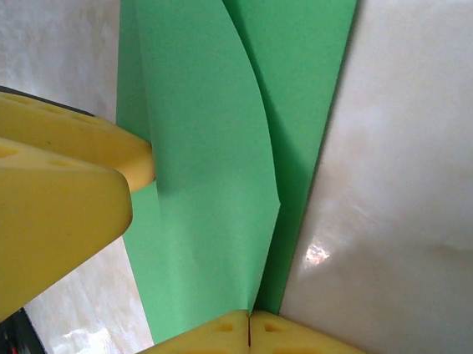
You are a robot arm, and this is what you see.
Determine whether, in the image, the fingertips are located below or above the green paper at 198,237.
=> below
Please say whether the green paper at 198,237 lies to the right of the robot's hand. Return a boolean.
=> false
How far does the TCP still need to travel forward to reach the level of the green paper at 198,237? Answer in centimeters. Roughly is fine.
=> 2
